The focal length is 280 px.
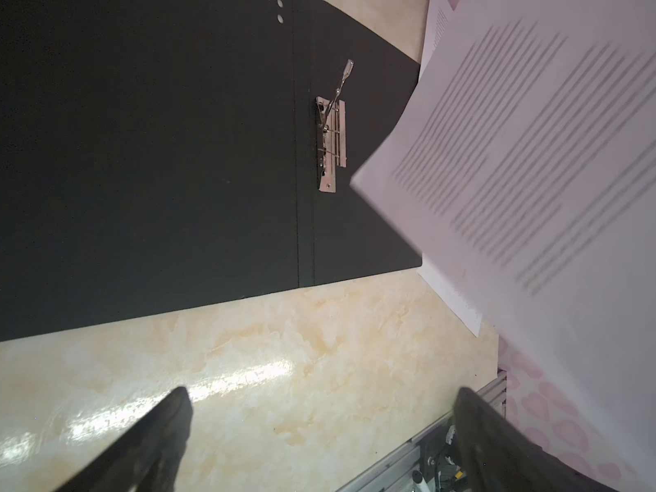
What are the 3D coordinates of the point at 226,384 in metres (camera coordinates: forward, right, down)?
(0.259, -0.097, 0.123)

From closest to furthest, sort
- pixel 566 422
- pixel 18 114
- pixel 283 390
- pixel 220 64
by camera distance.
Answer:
pixel 18 114 < pixel 220 64 < pixel 283 390 < pixel 566 422

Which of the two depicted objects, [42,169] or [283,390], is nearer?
[42,169]

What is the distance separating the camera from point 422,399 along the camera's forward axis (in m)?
0.49

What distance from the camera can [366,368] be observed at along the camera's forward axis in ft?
1.28

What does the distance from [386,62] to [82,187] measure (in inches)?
15.46

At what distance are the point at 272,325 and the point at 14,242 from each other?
202 millimetres

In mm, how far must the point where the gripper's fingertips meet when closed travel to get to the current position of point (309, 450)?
292

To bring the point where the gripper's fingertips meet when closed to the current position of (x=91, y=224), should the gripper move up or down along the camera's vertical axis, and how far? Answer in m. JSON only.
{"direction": "up", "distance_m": 0.065}

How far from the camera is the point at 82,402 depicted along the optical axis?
191 mm

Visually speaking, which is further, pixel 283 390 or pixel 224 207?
pixel 283 390

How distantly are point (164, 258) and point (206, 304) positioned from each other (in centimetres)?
5.1

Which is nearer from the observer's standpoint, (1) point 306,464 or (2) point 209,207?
(2) point 209,207

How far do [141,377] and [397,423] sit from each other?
38.0cm

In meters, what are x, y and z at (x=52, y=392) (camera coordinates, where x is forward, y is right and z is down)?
(0.181, -0.187, 0.093)

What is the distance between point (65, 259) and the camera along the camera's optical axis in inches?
7.18

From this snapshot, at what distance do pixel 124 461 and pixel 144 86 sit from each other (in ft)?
0.78

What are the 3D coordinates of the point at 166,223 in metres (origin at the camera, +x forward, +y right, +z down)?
(0.221, -0.132, -0.017)

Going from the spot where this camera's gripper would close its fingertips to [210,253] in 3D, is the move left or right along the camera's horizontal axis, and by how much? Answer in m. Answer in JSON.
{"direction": "left", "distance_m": 0.102}

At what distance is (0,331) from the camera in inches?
6.46

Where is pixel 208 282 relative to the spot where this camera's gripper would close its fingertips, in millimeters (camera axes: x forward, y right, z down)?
(150, -104, -20)

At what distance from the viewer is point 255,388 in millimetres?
279

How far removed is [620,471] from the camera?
60.2 centimetres

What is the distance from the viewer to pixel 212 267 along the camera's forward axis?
0.25m

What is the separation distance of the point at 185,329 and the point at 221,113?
0.18 meters

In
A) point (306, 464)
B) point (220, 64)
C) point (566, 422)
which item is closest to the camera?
point (220, 64)

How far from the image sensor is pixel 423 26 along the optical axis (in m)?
0.46
